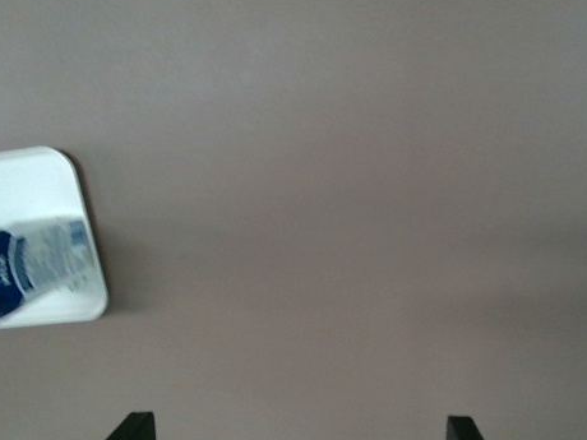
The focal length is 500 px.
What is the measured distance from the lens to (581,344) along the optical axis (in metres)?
0.548

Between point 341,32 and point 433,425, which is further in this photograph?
point 433,425

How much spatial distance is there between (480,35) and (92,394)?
669 mm

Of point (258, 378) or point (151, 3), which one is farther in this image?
point (258, 378)

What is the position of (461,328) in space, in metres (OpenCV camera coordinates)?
(0.202, 0.131, 0.573)

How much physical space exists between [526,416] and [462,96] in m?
0.399

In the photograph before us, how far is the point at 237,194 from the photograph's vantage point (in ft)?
1.943

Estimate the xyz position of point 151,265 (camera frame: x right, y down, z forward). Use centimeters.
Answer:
(-17.7, 5.8, 63.5)

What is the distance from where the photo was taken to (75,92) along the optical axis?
1.987ft

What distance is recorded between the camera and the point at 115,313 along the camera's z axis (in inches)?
25.99

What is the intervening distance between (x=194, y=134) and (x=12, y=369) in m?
0.433

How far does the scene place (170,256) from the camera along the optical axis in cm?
62.7

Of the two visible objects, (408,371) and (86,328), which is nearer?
(408,371)

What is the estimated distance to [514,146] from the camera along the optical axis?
1.700 feet

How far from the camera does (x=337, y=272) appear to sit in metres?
0.588

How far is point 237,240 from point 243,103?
0.159 m

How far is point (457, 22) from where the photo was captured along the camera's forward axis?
1.657 ft

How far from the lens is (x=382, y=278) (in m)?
0.579

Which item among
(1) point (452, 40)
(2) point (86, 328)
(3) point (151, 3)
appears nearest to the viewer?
(1) point (452, 40)

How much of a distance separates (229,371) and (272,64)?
15.17 inches

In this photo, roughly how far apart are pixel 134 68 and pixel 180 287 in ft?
0.866

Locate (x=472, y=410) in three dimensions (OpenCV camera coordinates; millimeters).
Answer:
(226, 240, 592)

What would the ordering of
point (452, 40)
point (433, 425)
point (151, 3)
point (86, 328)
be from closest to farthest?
point (452, 40)
point (151, 3)
point (433, 425)
point (86, 328)
